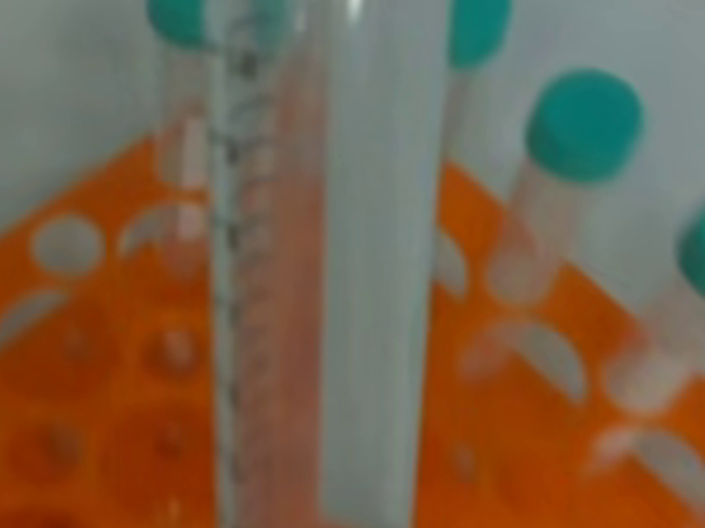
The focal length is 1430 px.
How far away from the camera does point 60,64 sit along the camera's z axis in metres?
0.412

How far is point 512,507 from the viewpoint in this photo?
0.312m

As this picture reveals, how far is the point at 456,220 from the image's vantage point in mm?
338

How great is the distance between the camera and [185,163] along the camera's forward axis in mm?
326

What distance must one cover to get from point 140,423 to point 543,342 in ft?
0.309

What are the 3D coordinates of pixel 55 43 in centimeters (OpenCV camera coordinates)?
(-8.6, -6.4, 41.6)

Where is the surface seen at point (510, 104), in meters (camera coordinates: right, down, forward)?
(0.047, -0.047, 0.432)

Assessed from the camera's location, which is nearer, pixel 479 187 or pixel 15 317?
pixel 15 317

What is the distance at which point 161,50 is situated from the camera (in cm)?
29.1

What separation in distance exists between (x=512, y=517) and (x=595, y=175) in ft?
0.258

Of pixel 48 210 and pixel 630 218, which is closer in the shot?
pixel 48 210

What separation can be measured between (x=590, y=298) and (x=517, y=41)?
13.9 cm

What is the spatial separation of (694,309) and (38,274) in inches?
5.45

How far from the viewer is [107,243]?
1.054ft

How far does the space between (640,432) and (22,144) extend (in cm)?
18.6

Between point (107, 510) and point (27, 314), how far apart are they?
5.0cm

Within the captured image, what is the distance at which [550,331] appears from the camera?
12.96 inches

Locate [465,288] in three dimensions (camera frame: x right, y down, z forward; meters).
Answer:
(0.026, 0.006, 0.333)

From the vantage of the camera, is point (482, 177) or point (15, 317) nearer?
point (15, 317)

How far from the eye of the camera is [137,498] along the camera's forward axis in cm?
29.1

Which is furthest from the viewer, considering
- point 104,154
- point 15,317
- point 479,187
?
point 104,154

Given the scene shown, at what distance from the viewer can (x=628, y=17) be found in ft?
1.504

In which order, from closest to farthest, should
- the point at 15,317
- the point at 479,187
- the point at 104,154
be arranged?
the point at 15,317 → the point at 479,187 → the point at 104,154
